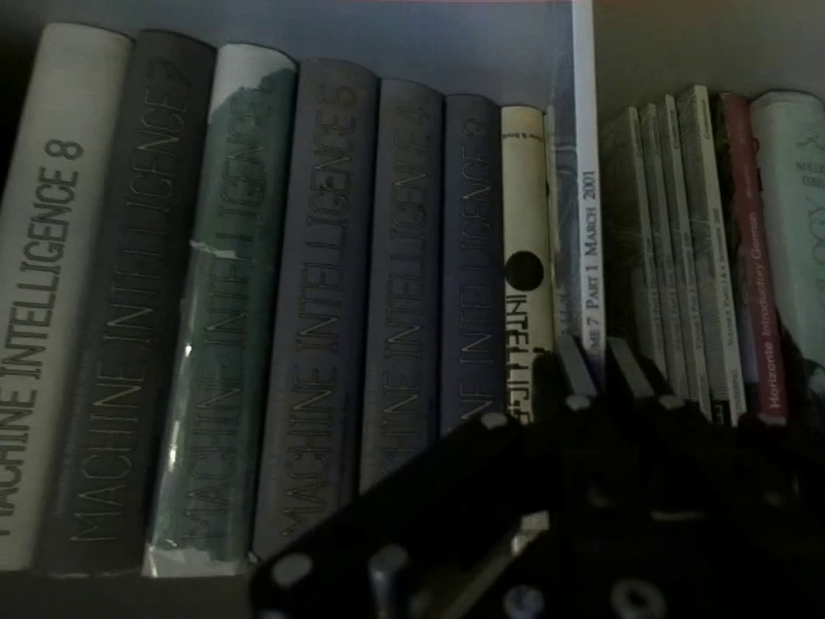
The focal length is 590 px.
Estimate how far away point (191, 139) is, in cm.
29.0
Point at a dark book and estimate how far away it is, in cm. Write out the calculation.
Location: (403, 302)
Opposite edges: (369, 285), (438, 288)
Size in the image = √((438 - 369)² + (288 - 285)²) = 69 px
Real size ≈ 3.7 cm
Depth = focal length × real size / size in the image = 590 × 3.7 / 69 = 31.6 cm
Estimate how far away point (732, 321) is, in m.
0.300
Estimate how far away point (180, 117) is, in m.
0.290
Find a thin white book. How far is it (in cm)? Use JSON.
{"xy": [693, 106], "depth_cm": 32.4}
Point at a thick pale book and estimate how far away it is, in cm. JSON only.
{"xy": [25, 338], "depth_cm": 26.1}
